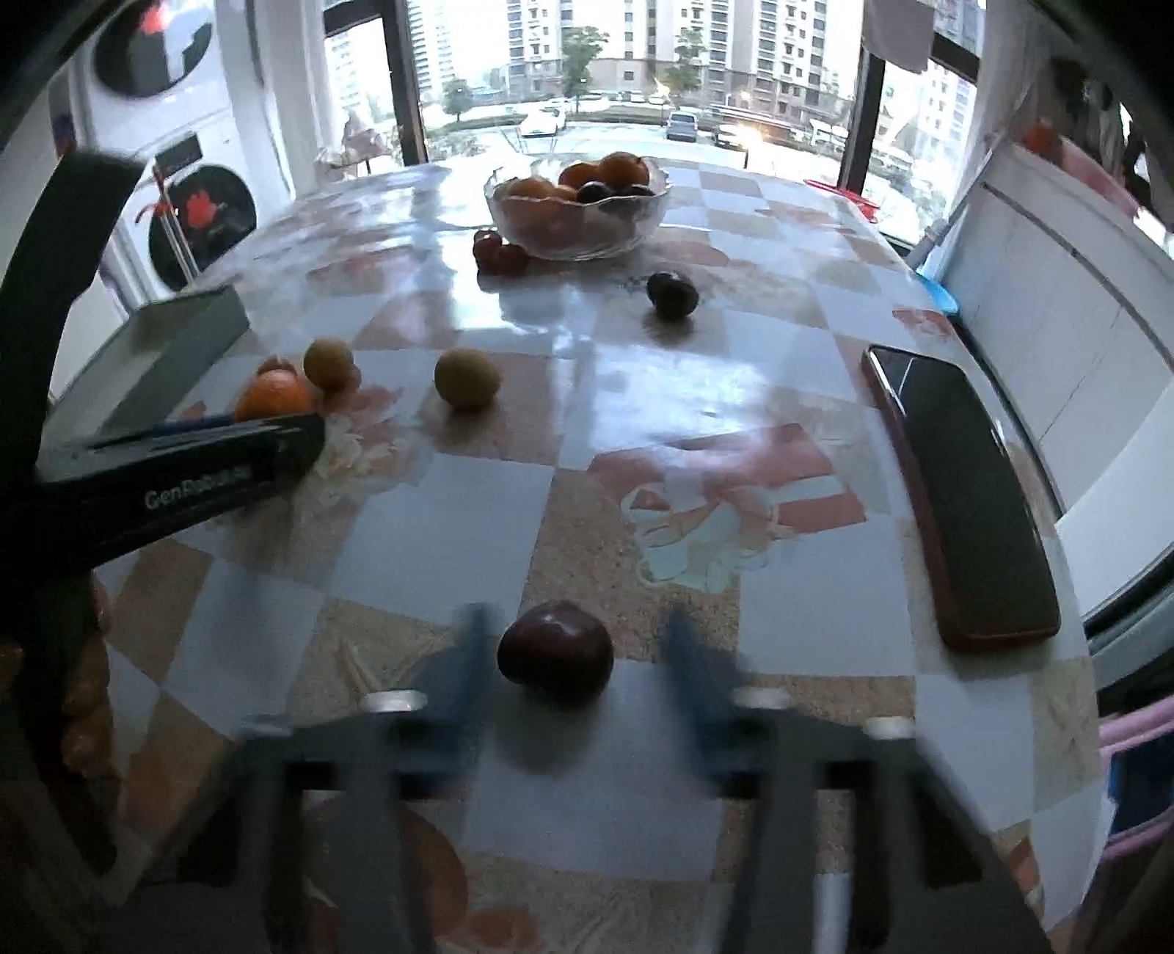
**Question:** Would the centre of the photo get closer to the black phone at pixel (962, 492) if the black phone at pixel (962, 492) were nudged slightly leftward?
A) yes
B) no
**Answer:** A)

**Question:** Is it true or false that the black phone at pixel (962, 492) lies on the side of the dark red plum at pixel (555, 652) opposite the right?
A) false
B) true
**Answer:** A)

